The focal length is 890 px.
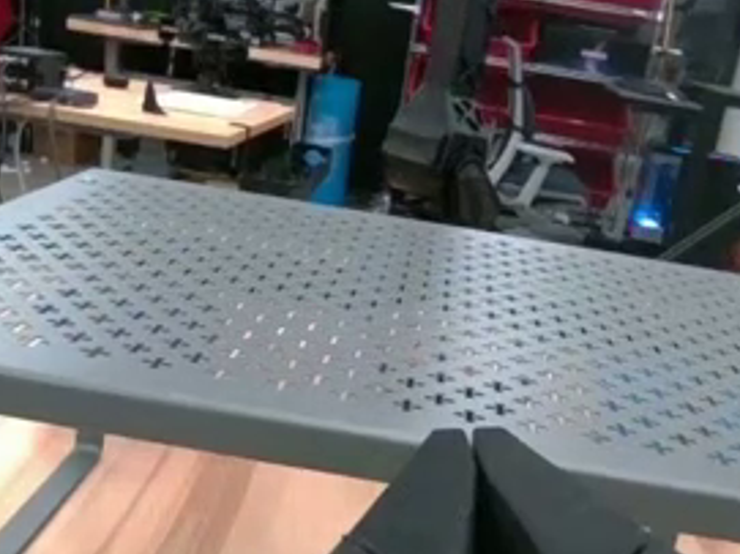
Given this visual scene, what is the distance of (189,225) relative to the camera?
34.8 cm

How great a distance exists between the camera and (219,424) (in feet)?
0.69

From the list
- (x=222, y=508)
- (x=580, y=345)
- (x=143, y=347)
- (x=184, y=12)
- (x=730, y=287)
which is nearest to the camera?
(x=143, y=347)

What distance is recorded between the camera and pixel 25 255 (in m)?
0.29

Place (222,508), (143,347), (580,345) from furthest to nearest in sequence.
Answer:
1. (222,508)
2. (580,345)
3. (143,347)

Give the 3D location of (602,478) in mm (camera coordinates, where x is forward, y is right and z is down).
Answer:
(202, 54, 47)

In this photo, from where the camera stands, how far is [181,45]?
11.626ft

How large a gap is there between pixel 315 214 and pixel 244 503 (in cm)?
15.8

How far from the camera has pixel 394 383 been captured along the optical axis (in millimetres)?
235

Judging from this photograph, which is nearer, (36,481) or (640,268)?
(640,268)

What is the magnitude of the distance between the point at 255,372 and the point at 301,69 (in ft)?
12.56

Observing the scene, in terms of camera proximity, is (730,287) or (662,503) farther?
(730,287)

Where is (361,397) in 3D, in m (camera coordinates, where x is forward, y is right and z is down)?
(0.225, -0.002, 0.031)

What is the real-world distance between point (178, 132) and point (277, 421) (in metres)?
1.79

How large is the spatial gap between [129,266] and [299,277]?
0.187 feet

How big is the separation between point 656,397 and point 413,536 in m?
0.19

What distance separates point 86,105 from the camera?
2.03 metres

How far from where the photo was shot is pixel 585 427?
22.6cm

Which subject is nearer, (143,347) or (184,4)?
(143,347)

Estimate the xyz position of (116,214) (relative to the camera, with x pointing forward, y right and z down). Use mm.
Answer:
(347, -98, -24)

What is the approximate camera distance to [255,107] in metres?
2.41

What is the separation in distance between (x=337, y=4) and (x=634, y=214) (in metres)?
1.88

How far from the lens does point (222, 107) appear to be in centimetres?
230.5
